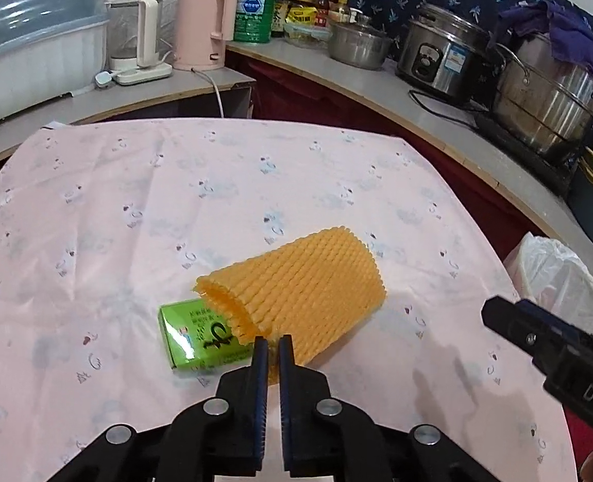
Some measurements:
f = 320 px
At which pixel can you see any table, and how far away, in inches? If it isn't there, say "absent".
(66, 248), 9.4 in
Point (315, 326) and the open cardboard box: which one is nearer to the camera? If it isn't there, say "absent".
absent
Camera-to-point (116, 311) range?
8.3 in.
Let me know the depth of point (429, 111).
24.7 in.
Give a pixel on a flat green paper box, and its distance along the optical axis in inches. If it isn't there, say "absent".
(195, 340), 7.2 in
